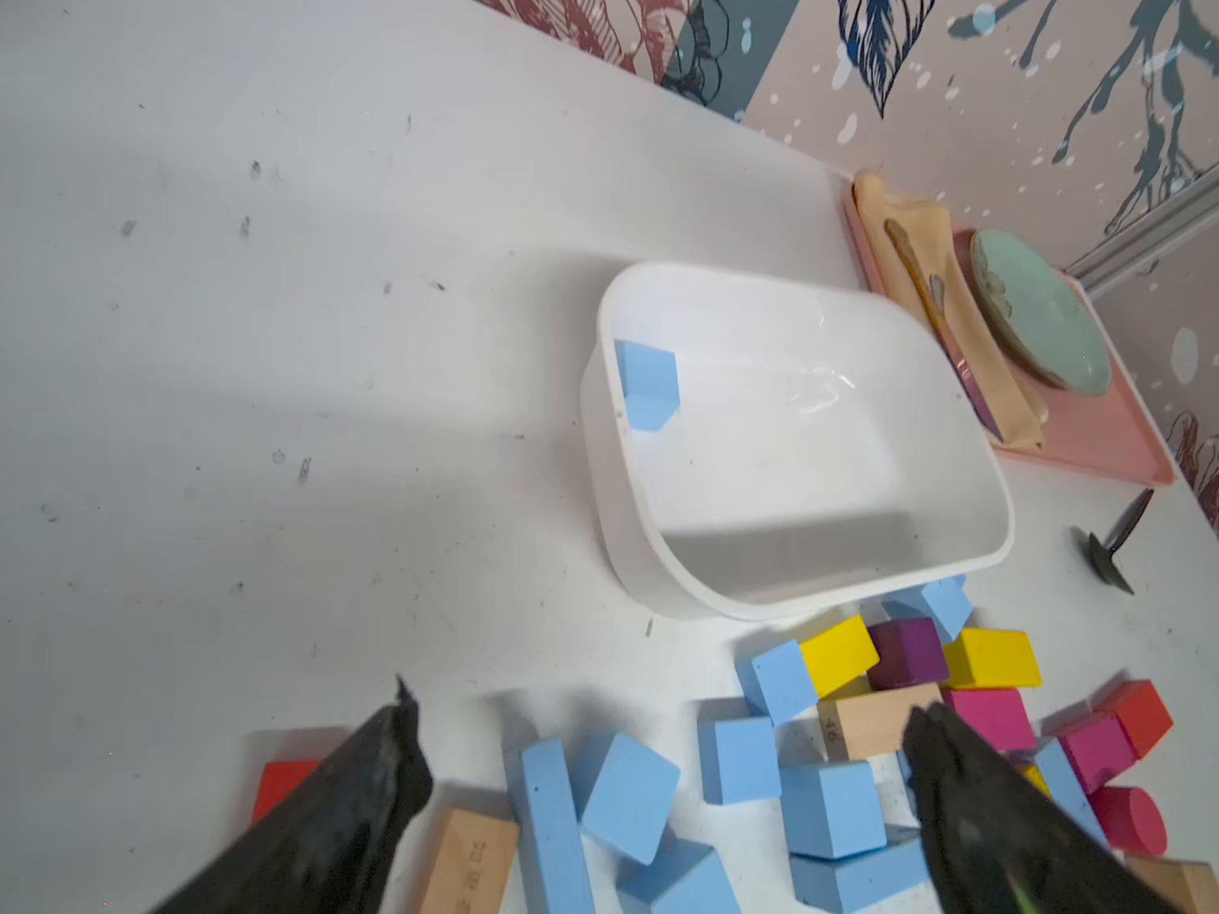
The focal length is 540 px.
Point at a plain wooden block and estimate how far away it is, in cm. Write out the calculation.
Location: (478, 842)
Edges: (432, 858), (507, 879)
Size in pixels = √((507 − 432)² + (879 − 858)²) = 78 px
Actual size ≈ 2.5 cm
Distance = focal length × actual size ÷ size in pixels = 540 × 2.5 ÷ 78 = 17.3 cm
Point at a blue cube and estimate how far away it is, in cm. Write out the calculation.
Location: (739, 762)
Edges: (701, 764), (776, 757)
Size in pixels = √((776 − 701)² + (764 − 757)²) = 75 px
Actual size ≈ 3.4 cm
Distance = focal length × actual size ÷ size in pixels = 540 × 3.4 ÷ 75 = 24.5 cm
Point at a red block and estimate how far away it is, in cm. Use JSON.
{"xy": [1135, 705], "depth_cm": 36.2}
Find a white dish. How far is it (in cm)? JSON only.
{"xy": [815, 491], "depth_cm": 33.5}
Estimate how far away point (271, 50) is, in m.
0.299
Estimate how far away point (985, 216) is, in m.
0.673
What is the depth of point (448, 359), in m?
0.265
